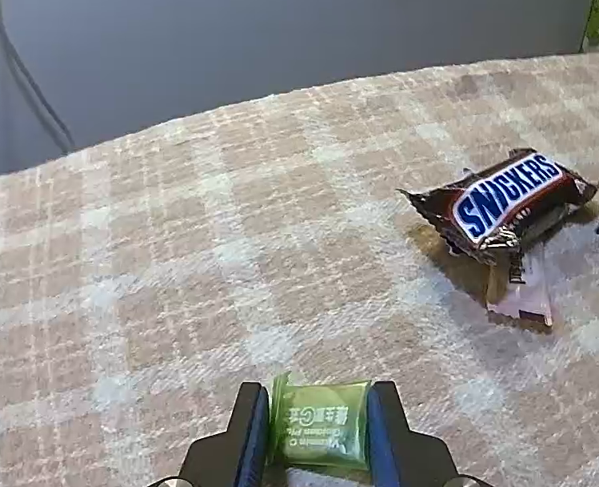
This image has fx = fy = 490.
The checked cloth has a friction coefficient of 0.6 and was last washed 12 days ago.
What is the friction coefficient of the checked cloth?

0.6

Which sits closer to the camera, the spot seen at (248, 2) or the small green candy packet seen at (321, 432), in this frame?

the small green candy packet

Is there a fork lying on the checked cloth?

No, there isn't

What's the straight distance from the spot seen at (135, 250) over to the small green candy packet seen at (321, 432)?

3.7 inches

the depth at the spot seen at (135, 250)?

6.7 inches

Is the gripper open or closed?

Partly open, with a packet between its jaws

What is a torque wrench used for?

It tightens a bolt or nut to a chosen amount of turning force.

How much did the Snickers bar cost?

The photo doesn't show a price, so I can't tell what it cost.

